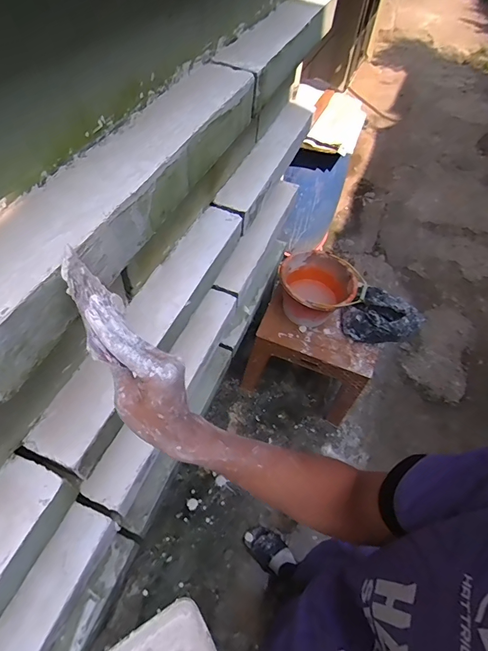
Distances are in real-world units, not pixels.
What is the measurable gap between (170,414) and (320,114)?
1.76m

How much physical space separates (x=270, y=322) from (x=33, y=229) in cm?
112.8

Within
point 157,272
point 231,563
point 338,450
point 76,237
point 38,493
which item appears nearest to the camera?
point 76,237

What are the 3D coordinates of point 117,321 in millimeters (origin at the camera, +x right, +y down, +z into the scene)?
(-122, -3, 356)

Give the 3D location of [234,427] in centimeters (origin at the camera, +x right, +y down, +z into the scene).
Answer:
(-4.2, 45.6, 165.2)

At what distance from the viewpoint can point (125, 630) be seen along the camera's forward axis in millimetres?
1191

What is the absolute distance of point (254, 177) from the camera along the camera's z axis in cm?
91.0

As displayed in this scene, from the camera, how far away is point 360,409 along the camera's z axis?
1.74m

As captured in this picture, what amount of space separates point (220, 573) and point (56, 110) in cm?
146.5

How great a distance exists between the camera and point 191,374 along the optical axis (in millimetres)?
915

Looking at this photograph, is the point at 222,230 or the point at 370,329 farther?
the point at 370,329

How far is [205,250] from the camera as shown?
767mm

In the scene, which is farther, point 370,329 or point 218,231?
point 370,329

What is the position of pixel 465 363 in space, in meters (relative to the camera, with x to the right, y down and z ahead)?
(1.109, 0.192, 1.854)

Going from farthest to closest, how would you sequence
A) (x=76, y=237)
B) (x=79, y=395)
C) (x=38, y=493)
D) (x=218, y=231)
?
1. (x=218, y=231)
2. (x=79, y=395)
3. (x=38, y=493)
4. (x=76, y=237)

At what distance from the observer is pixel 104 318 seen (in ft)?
1.12

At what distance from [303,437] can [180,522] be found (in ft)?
2.00

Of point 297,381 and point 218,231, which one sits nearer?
point 218,231

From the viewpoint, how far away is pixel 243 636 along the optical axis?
1.22 meters

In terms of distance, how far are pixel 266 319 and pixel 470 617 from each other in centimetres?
121.5

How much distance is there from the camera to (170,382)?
344mm

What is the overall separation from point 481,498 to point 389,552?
125 millimetres

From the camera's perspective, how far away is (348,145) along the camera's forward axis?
1.64 meters
